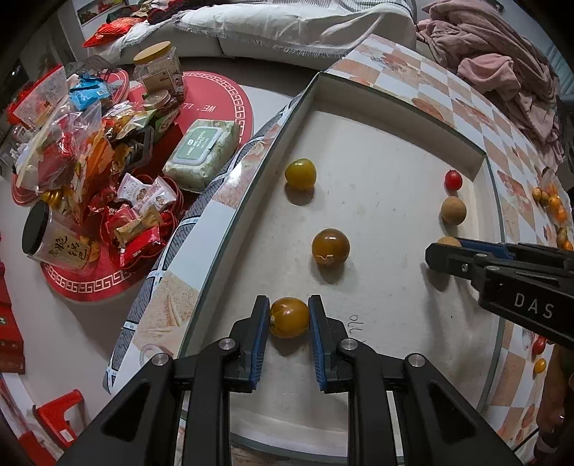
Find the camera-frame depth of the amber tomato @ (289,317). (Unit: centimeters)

11.0 cm.

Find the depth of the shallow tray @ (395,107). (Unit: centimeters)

17.5 cm.

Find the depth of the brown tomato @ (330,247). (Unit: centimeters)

12.5 cm.

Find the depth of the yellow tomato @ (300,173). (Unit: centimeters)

14.3 cm.

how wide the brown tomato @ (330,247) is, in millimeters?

23 mm.

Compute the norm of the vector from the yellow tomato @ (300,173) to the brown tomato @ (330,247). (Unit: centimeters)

5.5 cm.

